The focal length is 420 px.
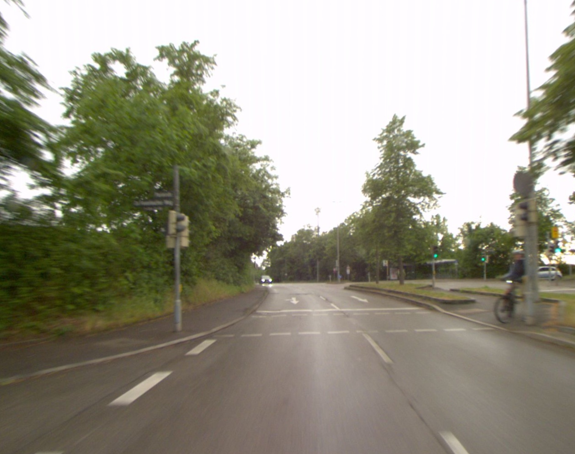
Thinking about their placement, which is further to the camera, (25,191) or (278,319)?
(278,319)

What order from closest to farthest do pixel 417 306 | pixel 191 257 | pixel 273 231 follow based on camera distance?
1. pixel 417 306
2. pixel 191 257
3. pixel 273 231

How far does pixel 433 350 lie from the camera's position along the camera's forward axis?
801 cm

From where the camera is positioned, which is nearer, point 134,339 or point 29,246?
point 29,246

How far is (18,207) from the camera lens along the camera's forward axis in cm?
931

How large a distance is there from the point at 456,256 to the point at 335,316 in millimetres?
54339

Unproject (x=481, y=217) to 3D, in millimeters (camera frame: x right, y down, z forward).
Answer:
(27413, -1196, 57120)

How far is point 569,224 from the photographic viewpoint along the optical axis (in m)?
51.5

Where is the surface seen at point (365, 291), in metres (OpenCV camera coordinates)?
(5.48, 4.47, 27.91)

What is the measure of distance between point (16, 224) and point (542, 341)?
10.8 meters

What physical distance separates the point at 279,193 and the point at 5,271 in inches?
1030

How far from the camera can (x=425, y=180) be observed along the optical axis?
26561 millimetres

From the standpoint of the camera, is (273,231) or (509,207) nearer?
(273,231)

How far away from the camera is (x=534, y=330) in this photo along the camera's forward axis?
9223 millimetres

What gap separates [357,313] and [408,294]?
5.81 m

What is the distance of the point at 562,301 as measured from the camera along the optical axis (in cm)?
1304

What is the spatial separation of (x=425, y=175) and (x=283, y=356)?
2157 centimetres

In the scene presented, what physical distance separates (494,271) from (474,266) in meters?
2.91

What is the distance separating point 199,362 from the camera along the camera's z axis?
7763 millimetres

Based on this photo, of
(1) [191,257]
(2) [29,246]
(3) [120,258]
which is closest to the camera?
(2) [29,246]

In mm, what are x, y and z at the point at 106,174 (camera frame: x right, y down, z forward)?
(-4975, -1413, 12128)

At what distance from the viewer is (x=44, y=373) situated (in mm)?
6919

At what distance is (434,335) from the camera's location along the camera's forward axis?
9856 millimetres
